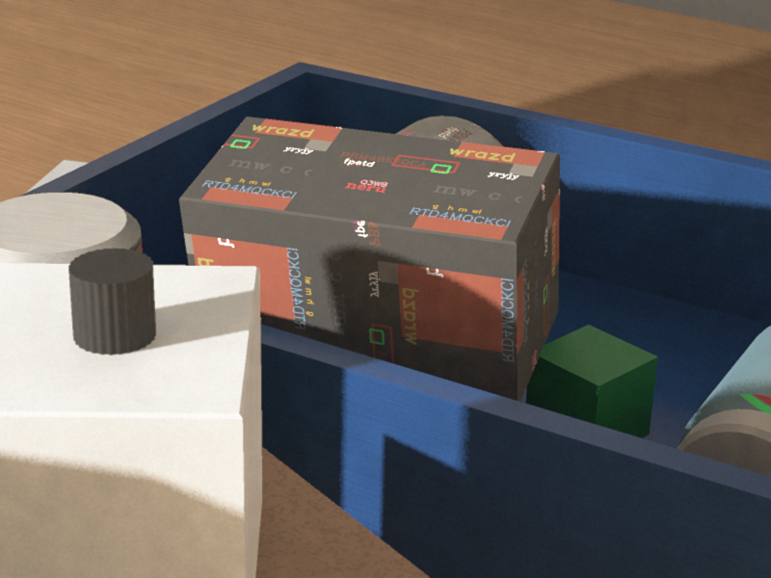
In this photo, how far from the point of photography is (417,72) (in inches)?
40.62

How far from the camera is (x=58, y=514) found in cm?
35.2

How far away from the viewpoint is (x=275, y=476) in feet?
1.48

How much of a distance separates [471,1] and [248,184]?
0.64 m

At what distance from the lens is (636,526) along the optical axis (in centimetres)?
48.8

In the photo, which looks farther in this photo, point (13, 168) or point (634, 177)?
point (13, 168)

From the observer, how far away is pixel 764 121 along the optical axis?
0.96m

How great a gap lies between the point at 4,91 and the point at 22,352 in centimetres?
64.7

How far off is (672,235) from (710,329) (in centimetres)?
4.7

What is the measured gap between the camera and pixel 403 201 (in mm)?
567

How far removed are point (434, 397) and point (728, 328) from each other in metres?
0.25

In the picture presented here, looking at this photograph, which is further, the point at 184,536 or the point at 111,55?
the point at 111,55

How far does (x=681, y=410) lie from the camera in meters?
0.65

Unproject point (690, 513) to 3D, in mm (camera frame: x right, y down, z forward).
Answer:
(91, 67, 476)

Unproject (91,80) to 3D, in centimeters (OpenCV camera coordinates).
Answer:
(-18.4, -13.1, 100.2)

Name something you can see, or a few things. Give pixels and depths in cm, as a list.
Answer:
- cube [596,380]: 59.2 cm

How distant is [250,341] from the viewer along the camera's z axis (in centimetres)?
37.3

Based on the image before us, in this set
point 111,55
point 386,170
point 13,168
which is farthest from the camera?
point 111,55
